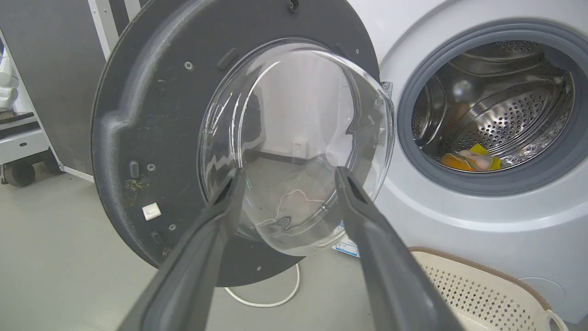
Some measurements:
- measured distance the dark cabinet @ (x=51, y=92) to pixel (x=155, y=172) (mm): 1109
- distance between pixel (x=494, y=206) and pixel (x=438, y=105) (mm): 418
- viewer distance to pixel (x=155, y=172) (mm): 223
